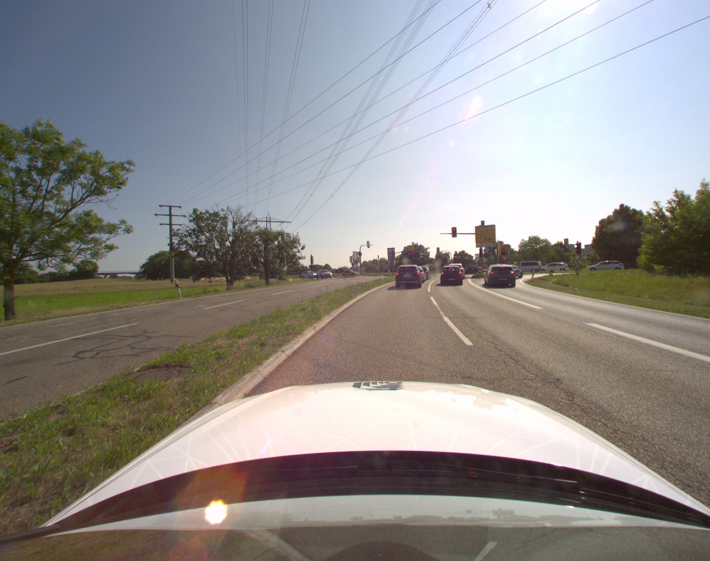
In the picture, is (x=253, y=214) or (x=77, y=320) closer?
(x=77, y=320)

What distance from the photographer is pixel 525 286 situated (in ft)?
62.6

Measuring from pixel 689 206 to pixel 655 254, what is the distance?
466 cm

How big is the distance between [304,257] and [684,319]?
30.0m

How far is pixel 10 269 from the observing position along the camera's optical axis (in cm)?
1126

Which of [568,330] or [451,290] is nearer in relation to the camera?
[568,330]

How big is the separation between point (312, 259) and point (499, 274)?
27128 millimetres

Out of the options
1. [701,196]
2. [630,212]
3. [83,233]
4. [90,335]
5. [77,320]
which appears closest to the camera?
[90,335]

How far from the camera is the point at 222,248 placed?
25.8 meters

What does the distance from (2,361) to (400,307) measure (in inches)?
369

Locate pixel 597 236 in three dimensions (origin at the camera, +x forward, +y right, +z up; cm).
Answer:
(4838, 4059, 728)

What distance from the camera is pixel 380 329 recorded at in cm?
724

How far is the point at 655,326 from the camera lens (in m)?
6.74

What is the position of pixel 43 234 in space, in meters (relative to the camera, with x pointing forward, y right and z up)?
(11.14, -10.65, 1.58)

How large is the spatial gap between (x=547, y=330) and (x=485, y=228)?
34585 mm

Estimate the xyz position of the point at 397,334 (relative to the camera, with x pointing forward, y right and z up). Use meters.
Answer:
(6.69, 0.94, -1.15)

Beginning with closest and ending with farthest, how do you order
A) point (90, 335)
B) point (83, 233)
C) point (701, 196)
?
point (90, 335) → point (83, 233) → point (701, 196)

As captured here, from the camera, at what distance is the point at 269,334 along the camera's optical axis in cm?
636

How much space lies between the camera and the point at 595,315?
27.4 feet

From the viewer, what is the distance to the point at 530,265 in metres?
43.4

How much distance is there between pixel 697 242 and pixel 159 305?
1370 inches

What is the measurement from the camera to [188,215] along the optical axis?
23886mm
